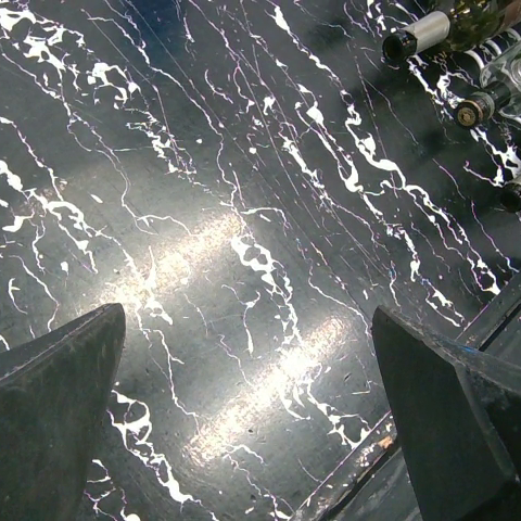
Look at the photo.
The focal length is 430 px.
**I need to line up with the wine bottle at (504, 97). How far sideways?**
9.7 inches right

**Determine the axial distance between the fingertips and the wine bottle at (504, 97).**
12.1 inches

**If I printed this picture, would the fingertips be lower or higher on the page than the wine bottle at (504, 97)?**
lower

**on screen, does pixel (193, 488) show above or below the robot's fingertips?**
below

